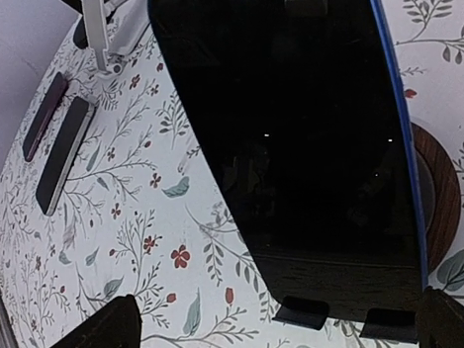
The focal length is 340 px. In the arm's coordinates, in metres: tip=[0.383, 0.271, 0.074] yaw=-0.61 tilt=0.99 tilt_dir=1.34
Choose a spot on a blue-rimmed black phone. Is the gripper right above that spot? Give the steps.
Blue-rimmed black phone: pixel (270, 30)
Spot straight below the gripper: (331, 309)
Error right in the image ≈ 0.022 m (measured in the arm's xy plane; from this camera angle, the point appears left of the landing spot)
Error up in the image ≈ 0.068 m
Image right, in the arm's axes = (cos(yaw), sin(yaw)) = (cos(-0.61), sin(-0.61)) = (0.820, -0.573)
Image up, in the arm's axes = (-sin(yaw), cos(yaw)) = (0.573, 0.820)
Move = error right × image right + error up × image up = 0.022 × (0.820, -0.573) + 0.068 × (0.573, 0.820) = (0.057, 0.043) m
Target = tip + move = (0.383, 0.271) + (0.057, 0.043) = (0.440, 0.314) m
Length of the move = √(0.057² + 0.043²) = 0.071 m
Lined up (within 0.02 m)? 0.071 ≥ 0.02, so no
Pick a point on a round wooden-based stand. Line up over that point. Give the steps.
Round wooden-based stand: pixel (437, 175)
Spot straight below the gripper: (331, 309)
Error right in the image ≈ 0.050 m
Error up in the image ≈ 0.054 m
Image right, in the arm's axes = (cos(yaw), sin(yaw)) = (cos(-0.61), sin(-0.61)) = (0.820, -0.573)
Image up, in the arm's axes = (-sin(yaw), cos(yaw)) = (0.573, 0.820)
Move = error right × image right + error up × image up = 0.050 × (0.820, -0.573) + 0.054 × (0.573, 0.820) = (0.072, 0.016) m
Target = tip + move = (0.383, 0.271) + (0.072, 0.016) = (0.455, 0.287) m
Length of the move = √(0.072² + 0.016²) = 0.074 m
Lined up before moving (within 0.02 m)? 0.074 ≥ 0.02, so no
